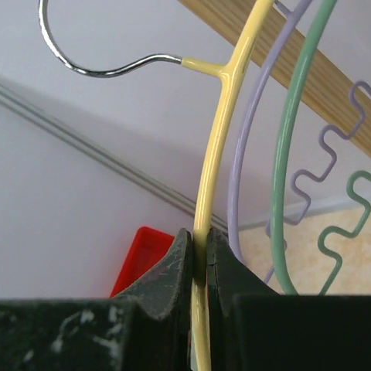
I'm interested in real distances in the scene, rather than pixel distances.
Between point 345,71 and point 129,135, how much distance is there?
1.672ft

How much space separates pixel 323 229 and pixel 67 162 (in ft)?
2.143

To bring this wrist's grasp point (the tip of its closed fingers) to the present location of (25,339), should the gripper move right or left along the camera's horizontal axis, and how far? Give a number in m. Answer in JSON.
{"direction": "left", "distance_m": 0.024}

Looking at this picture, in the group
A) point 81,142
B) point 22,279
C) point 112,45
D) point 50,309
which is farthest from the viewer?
point 81,142

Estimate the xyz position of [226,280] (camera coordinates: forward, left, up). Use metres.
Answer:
(0.087, -0.011, -0.025)

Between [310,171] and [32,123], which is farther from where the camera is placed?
[32,123]

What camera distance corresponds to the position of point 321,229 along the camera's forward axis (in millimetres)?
750

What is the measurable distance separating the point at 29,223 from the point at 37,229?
0.022m

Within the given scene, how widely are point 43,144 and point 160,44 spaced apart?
17.66 inches

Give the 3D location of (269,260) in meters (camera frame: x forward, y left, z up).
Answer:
(0.836, -0.215, -0.192)

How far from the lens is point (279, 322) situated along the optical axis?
1.23 inches

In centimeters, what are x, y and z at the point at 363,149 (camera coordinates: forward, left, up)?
(37.6, -20.9, 4.2)

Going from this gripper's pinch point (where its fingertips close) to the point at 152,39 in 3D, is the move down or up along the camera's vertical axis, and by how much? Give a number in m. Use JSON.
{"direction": "up", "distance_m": 0.265}

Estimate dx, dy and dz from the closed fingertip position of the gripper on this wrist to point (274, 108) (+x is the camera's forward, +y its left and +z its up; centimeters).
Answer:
(45.5, -15.6, 16.3)

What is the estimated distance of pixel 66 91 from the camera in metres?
0.760

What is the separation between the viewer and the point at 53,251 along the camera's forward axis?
0.815m

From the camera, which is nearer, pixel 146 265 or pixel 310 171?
pixel 310 171

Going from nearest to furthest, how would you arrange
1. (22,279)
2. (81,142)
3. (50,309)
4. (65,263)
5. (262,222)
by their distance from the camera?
(50,309), (22,279), (65,263), (81,142), (262,222)

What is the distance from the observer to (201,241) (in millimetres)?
126

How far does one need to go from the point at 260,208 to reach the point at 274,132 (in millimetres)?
320

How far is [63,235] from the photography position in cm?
83.4

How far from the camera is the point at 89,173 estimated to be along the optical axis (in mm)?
903

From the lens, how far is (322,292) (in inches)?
25.67

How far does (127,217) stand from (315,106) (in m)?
0.680

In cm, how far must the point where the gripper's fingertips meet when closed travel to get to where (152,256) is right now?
73.0

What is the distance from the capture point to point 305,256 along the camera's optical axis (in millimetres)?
746

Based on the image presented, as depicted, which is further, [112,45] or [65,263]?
[65,263]
